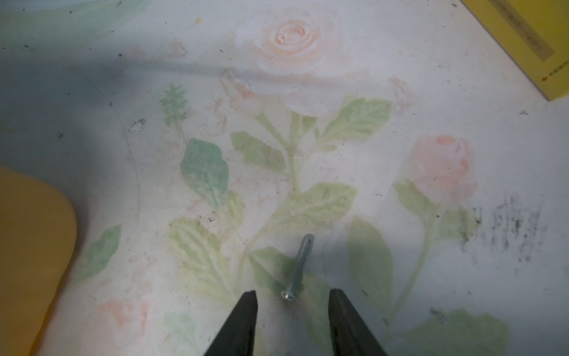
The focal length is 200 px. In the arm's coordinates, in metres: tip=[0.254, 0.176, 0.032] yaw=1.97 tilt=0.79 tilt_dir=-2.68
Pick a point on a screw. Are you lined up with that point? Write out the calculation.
Screw: pixel (287, 293)
Going straight down, the gripper lands at: (291, 291)
Offset right in the picture ≈ -0.003 m
Offset up in the picture ≈ -0.001 m
Picture right, in the arm's axes = (cos(yaw), sin(yaw)) = (cos(1.97), sin(1.97)) = (-0.389, 0.921)
Picture up, in the arm's axes = (-sin(yaw), cos(yaw)) = (-0.921, -0.389)
Move = offset right * picture right + offset up * picture up = -0.003 * (-0.389, 0.921) + (-0.001) * (-0.921, -0.389) = (0.002, -0.002) m
Target = tip + move = (0.254, 0.176) + (0.002, -0.002) = (0.256, 0.174) m
Distance to move = sqrt(0.002^2 + (-0.002)^2) = 0.003 m
Lined up (within 0.02 m)? 0.003 < 0.02, so yes
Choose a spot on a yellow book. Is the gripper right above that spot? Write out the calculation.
Yellow book: pixel (518, 28)
Going straight down, the gripper lands at: (291, 291)
Offset right in the picture ≈ 0.170 m
Offset up in the picture ≈ 0.169 m
Picture right, in the arm's axes = (cos(yaw), sin(yaw)) = (cos(1.97), sin(1.97)) = (-0.389, 0.921)
Picture up, in the arm's axes = (-sin(yaw), cos(yaw)) = (-0.921, -0.389)
Move = offset right * picture right + offset up * picture up = 0.170 * (-0.389, 0.921) + 0.169 * (-0.921, -0.389) = (-0.222, 0.091) m
Target = tip + move = (0.254, 0.176) + (-0.222, 0.091) = (0.032, 0.267) m
Distance to move = sqrt((-0.222)^2 + 0.091^2) = 0.240 m
Lined up (within 0.02 m)? 0.240 >= 0.02, so no
